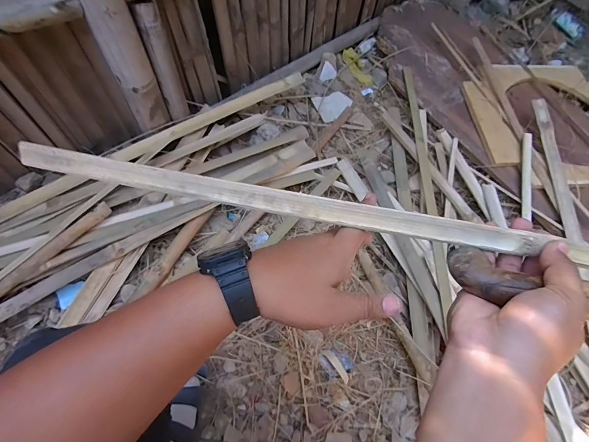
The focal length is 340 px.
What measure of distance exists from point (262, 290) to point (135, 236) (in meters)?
0.585

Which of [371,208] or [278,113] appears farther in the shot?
[278,113]

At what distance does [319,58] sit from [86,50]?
65.3cm

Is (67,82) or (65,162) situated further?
(67,82)

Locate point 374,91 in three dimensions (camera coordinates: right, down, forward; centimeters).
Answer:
(25.4, -41.1, 107.9)

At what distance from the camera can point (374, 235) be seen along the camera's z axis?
884 mm

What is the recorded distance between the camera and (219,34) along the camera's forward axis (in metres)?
0.829

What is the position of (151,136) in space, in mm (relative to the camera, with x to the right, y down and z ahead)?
(-354, -207, 835)

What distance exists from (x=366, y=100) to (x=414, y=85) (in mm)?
151

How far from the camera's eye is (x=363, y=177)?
910mm

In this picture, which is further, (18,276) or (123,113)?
(123,113)

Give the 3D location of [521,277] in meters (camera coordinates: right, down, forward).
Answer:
(0.181, 0.045, 0.270)

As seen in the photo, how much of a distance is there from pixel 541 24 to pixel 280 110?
1063 millimetres

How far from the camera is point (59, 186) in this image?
2.513 ft

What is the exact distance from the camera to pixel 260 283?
257 millimetres

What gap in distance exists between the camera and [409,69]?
1.074m

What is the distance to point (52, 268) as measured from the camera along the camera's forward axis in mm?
703

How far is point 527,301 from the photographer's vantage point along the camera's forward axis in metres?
0.245

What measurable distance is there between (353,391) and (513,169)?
2.353 feet

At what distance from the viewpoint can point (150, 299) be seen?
0.261m

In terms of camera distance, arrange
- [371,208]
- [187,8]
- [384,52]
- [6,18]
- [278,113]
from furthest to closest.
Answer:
[384,52], [278,113], [187,8], [6,18], [371,208]

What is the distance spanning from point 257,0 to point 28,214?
0.726 meters

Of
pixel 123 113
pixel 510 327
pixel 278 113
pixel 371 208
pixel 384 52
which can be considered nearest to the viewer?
pixel 510 327
